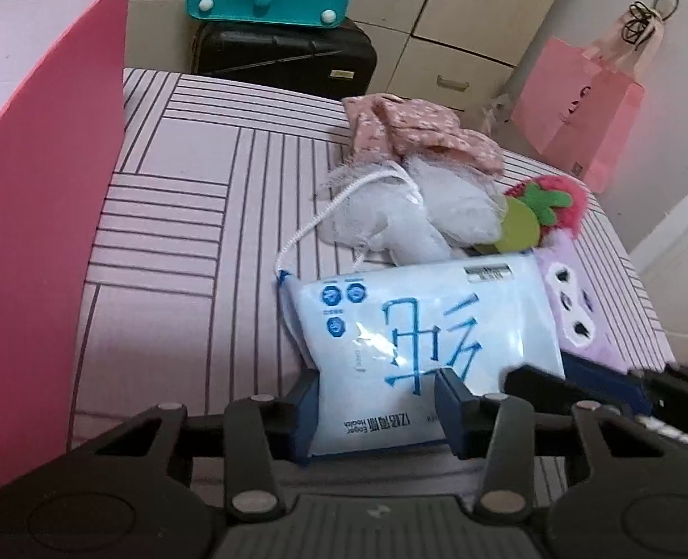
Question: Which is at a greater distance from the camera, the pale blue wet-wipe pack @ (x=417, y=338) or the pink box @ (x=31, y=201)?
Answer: The pale blue wet-wipe pack

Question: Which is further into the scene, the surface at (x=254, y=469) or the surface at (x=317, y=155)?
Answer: The surface at (x=317, y=155)

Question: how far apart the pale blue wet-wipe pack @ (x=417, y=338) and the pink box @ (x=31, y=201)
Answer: 14.5 centimetres

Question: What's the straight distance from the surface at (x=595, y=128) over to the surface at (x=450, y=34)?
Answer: 46.1 centimetres

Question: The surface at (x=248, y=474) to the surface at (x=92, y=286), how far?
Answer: 14.5 centimetres

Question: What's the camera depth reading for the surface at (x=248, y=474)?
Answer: 6.9 centimetres

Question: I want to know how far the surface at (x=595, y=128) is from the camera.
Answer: 70.2 centimetres

